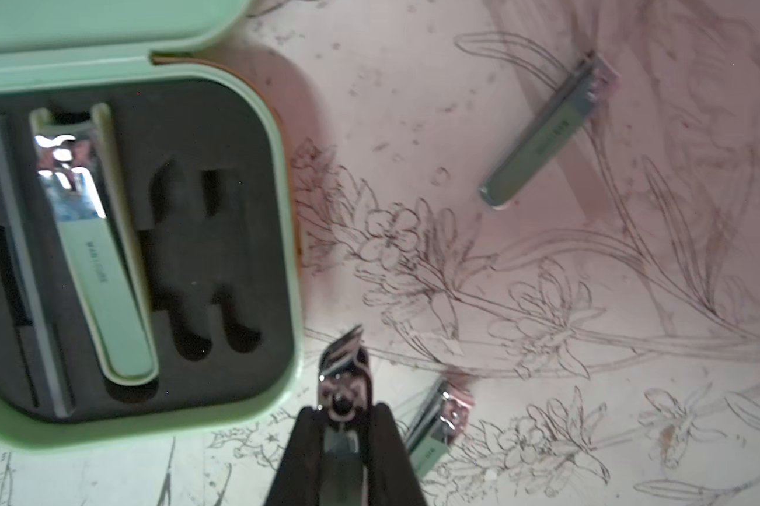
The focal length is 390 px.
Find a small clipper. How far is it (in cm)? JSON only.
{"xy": [76, 154], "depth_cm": 11.0}
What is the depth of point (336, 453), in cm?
8.7
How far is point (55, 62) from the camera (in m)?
0.107
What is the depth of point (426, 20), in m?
0.128
